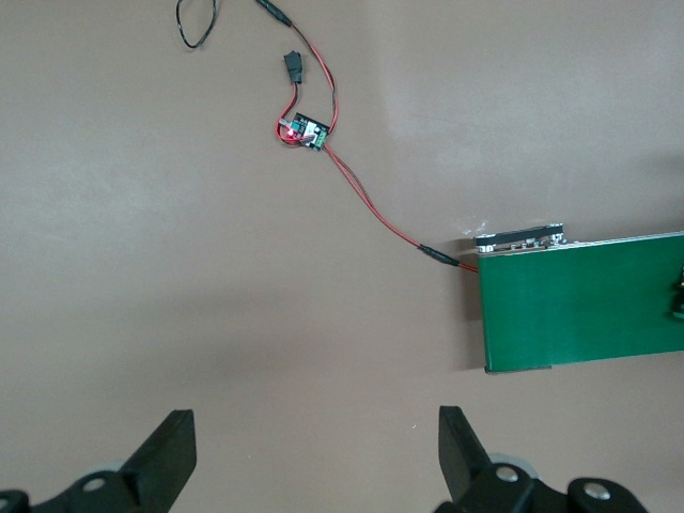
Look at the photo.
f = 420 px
Query: How much distance separates the camera from the spot at column 161, row 402?
Result: 613 millimeters
Query: depth of the spot at column 229, row 151
Result: 563 millimeters
Query: Compare the depth of the spot at column 666, row 261 and the spot at column 364, row 475; which is closer to the camera?
Result: the spot at column 666, row 261
Query: What's the depth of the spot at column 546, row 181 in this frame?
Result: 560 millimeters
Query: How far is it from the spot at column 229, row 151 over to the spot at column 275, row 47?
Result: 149 millimeters
Query: How far back from the lens is the spot at column 265, row 393?
Result: 609 millimeters
Query: 800 millimeters — is the spot at column 275, row 47 closer than that to the camera?
Result: yes
